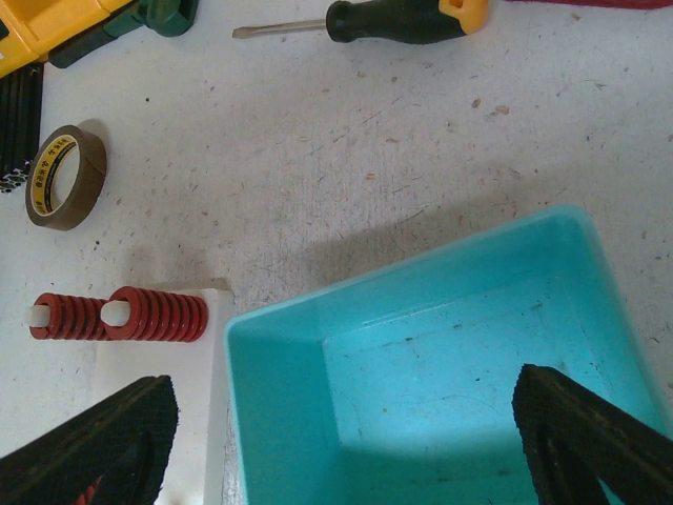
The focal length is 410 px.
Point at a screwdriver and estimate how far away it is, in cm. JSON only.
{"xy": [405, 19], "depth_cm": 22.4}
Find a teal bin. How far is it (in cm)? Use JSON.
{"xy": [285, 348], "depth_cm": 20.1}
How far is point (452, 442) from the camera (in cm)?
18.8
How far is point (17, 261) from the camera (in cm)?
41.9
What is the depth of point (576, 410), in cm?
7.1
